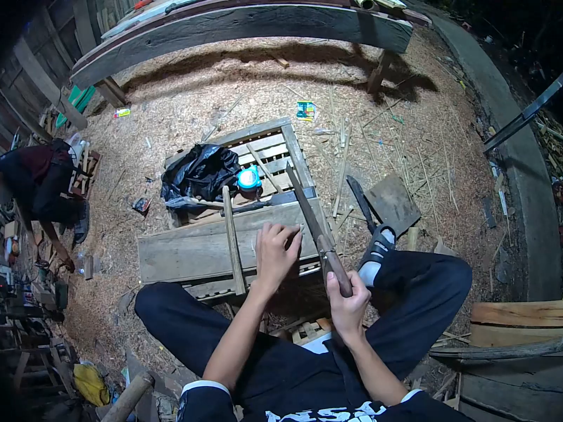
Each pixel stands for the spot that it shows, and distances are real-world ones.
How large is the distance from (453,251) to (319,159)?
81.9cm

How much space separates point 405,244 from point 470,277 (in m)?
0.514

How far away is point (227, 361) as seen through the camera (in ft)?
1.034

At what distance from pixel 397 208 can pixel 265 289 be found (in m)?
0.733

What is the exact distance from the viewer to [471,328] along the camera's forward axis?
67.0 cm

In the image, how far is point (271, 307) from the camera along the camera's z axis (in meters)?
0.827

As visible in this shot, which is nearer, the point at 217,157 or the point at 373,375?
the point at 373,375

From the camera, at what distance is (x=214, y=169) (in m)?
0.541

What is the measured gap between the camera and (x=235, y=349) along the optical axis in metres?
0.329

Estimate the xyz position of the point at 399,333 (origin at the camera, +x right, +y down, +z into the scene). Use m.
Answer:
(0.265, 0.282, 0.386)

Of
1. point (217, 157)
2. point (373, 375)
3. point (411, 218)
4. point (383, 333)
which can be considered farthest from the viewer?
point (411, 218)

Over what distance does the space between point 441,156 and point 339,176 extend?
2.161ft

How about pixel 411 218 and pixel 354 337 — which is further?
pixel 411 218

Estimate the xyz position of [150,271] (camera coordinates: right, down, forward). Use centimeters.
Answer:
(-34.4, 15.3, 47.3)

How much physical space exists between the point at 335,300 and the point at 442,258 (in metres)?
0.299

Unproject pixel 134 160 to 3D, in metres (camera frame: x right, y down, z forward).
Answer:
(-0.871, -0.300, 1.042)

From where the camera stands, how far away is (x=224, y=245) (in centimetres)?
48.1

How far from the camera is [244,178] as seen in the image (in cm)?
52.2

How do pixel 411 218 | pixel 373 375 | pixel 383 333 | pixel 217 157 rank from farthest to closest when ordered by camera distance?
pixel 411 218
pixel 217 157
pixel 383 333
pixel 373 375

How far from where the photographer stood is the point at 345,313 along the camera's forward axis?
1.085 ft

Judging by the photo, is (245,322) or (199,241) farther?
(199,241)

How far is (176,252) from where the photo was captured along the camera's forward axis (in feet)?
1.589

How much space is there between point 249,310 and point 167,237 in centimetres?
29.0
